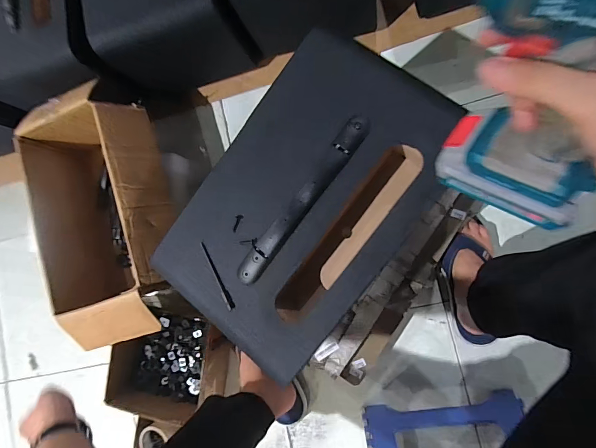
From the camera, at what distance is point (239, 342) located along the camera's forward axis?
18.62 inches

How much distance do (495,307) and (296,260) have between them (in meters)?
0.351

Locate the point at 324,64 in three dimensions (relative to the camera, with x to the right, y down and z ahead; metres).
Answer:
(0.032, -0.197, 0.436)

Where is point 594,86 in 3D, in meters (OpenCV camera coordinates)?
(0.152, -0.070, 0.181)

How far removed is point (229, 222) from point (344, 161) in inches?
6.69

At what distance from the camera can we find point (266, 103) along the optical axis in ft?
1.521

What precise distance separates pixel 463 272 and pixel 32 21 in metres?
0.979

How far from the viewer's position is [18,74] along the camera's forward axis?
2.344ft

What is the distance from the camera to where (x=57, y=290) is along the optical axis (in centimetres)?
81.7

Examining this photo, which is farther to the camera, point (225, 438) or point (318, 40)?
point (225, 438)

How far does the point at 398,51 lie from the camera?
2.552 feet

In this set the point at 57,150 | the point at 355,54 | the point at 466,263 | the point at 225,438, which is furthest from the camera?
the point at 57,150

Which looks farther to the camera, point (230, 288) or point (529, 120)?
point (230, 288)

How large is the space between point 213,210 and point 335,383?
1.753 feet

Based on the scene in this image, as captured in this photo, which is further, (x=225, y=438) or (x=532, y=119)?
(x=225, y=438)

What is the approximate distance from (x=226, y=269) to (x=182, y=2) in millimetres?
516

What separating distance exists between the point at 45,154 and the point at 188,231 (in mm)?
498

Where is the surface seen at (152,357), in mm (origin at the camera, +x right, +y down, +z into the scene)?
(-347, 319, 846)

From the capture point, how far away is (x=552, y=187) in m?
0.261

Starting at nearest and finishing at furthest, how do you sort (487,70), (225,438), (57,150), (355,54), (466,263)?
(487,70) < (355,54) < (225,438) < (466,263) < (57,150)

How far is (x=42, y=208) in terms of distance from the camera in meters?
0.787

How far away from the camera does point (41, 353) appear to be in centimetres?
104.8

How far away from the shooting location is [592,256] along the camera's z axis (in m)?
0.360
